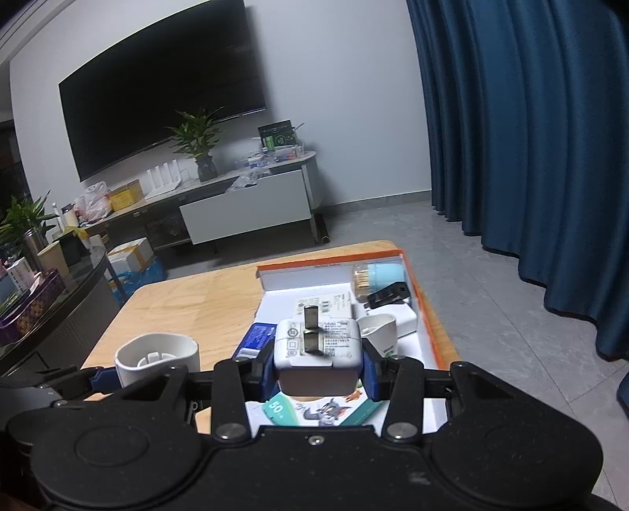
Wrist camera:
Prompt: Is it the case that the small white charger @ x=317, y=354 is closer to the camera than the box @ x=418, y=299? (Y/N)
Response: Y

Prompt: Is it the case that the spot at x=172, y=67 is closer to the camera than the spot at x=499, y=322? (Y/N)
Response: N

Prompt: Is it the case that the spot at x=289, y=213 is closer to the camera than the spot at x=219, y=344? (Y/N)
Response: N

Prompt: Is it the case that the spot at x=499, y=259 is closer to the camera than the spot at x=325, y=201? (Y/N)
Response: Y

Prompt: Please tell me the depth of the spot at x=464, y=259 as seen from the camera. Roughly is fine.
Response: Close to 42 inches.

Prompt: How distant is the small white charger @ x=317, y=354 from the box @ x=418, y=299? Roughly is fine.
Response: It's about 9 inches.

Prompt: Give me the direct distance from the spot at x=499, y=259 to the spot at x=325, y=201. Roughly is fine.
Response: Roughly 40 inches.

